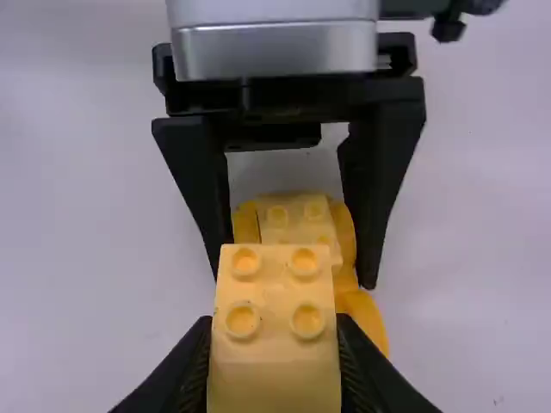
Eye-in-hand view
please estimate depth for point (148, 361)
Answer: 15.3 cm
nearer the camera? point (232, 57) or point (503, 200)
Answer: point (232, 57)
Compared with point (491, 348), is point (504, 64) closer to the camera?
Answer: no
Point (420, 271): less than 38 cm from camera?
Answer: yes
